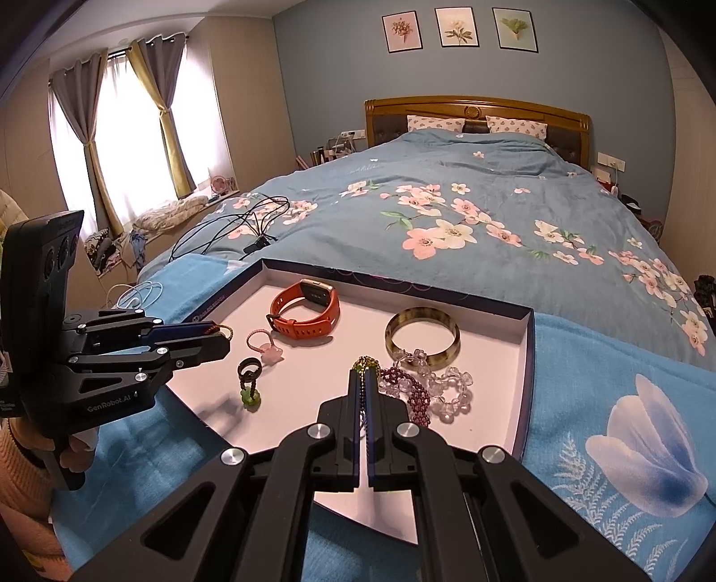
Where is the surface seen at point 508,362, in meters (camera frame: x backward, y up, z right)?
(-0.191, -0.041, 0.116)

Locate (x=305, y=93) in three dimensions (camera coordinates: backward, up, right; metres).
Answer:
(-2.048, 2.127, -0.534)

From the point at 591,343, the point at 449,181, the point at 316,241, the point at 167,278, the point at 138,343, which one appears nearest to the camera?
the point at 138,343

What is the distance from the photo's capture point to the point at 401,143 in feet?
4.941

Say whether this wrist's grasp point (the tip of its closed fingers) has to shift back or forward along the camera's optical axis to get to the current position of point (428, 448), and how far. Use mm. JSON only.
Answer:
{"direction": "back", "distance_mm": 61}

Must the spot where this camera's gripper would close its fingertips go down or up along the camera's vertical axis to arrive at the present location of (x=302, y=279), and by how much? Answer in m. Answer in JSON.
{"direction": "up", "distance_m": 0.071}

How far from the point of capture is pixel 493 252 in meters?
0.438

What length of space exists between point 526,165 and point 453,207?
955mm

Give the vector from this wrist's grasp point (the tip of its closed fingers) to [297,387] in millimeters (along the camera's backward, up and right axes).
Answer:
(-73, -22, -49)

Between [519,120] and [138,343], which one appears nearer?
[138,343]

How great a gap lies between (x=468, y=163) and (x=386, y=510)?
4.218 ft

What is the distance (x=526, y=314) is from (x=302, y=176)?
4.106 feet

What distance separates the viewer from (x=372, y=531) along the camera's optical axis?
0.377ft

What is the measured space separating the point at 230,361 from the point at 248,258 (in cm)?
39.1

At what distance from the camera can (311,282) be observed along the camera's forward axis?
0.874ft

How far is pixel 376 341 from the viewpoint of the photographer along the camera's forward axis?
0.228 m

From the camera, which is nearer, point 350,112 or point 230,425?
point 230,425

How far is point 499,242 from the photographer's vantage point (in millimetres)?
470

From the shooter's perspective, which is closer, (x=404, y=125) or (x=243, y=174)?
(x=404, y=125)

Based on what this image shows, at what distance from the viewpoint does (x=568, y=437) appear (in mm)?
131

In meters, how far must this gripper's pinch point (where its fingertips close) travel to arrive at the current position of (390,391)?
0.059

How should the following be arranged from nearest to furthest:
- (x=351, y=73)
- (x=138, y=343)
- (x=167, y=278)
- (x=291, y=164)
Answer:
1. (x=138, y=343)
2. (x=167, y=278)
3. (x=351, y=73)
4. (x=291, y=164)

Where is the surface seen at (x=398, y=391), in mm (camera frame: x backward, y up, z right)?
(-179, -54, 26)

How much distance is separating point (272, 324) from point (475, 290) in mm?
285

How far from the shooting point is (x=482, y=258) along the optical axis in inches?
16.72

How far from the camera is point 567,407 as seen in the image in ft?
0.482

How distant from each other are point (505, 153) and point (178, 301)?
1.670 meters
